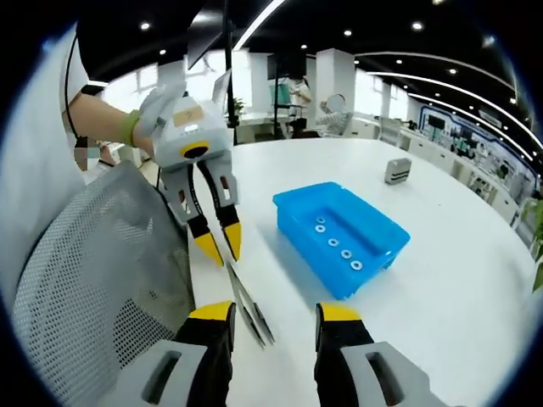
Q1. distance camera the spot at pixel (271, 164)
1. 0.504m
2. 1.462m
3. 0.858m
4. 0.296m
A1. 1

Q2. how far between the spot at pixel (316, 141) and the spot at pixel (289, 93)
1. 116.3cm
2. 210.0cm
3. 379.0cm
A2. 1

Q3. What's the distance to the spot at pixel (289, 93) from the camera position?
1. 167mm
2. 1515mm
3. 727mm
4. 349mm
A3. 2

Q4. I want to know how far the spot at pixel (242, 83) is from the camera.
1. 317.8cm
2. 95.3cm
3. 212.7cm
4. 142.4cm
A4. 1

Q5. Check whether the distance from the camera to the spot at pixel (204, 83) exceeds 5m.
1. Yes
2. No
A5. 2

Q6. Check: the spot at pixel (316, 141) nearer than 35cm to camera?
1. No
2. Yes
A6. 1

